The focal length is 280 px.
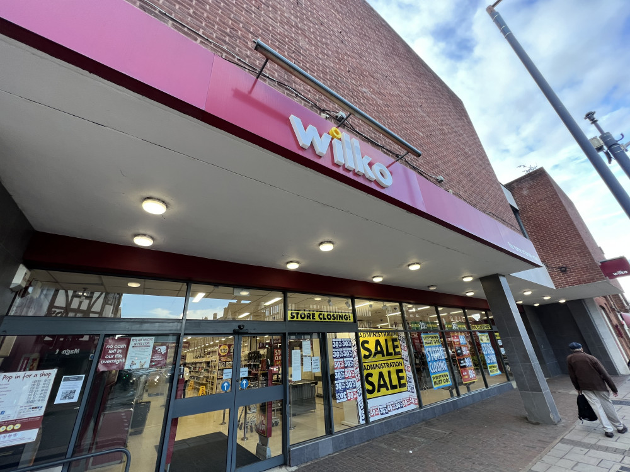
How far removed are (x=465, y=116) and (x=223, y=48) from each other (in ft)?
34.2

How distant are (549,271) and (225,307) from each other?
43.4 ft

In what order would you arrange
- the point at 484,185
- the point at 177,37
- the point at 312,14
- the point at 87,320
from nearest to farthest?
the point at 177,37, the point at 87,320, the point at 312,14, the point at 484,185

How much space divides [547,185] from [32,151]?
56.0ft

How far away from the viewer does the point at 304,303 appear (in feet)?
20.2

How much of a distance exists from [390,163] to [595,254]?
14.4m

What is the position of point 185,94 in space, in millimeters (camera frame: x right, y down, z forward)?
(-985, -1081, 2117)

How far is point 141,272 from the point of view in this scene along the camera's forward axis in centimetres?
439

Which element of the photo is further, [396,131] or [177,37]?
[396,131]

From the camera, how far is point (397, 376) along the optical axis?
287 inches

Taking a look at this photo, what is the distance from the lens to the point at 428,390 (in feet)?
25.9

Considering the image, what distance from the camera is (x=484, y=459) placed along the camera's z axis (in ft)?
15.4

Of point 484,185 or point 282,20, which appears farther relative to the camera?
point 484,185

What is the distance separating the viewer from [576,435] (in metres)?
5.36

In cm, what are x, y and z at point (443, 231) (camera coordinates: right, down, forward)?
(214, -7, 464)

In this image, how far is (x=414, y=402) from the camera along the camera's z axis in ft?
24.1

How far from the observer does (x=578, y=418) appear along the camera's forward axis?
6391mm

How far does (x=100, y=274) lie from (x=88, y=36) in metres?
3.64

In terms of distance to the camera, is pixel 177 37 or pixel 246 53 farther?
pixel 246 53

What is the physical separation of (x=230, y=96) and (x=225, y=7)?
1.85 m

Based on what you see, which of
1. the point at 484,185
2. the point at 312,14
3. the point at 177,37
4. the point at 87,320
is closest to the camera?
the point at 177,37

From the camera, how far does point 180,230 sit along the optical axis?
4.00 m

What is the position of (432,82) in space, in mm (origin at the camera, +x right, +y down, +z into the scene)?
(3958, -5167, 9375)
